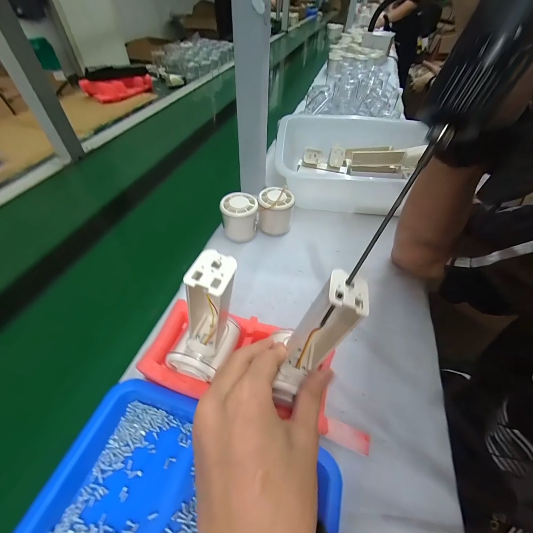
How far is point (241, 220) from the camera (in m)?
0.387
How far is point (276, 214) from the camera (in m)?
0.396
